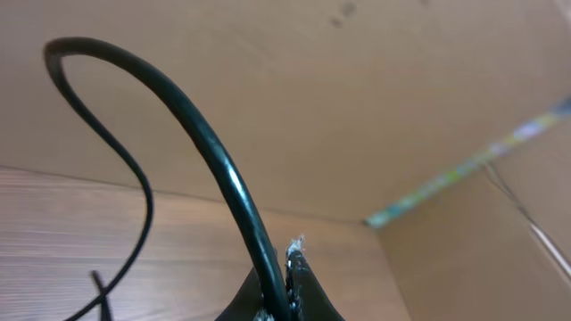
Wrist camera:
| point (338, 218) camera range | 101 centimeters |
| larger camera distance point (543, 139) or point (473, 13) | point (543, 139) |
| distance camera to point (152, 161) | 60 centimeters |
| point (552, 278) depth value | 69 centimeters |
